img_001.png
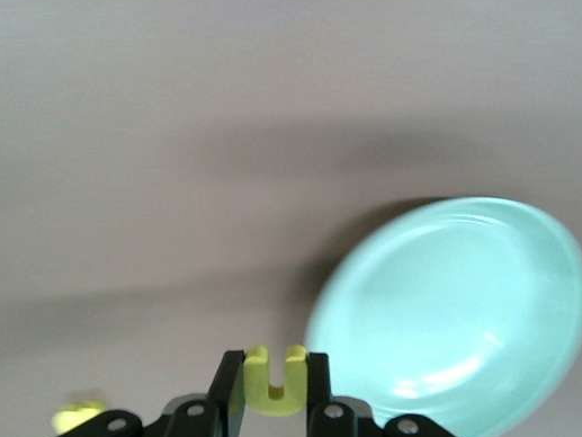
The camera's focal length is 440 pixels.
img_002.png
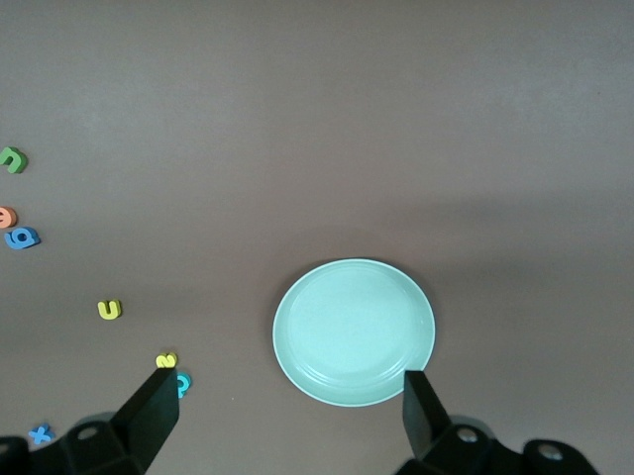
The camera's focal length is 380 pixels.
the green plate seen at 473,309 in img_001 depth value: 30.5cm.
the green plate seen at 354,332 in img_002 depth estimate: 48.9cm.
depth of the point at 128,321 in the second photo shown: 49.2cm.
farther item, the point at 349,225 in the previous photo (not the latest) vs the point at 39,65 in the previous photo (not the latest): The point at 349,225 in the previous photo (not the latest).
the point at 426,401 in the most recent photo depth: 12.3cm.
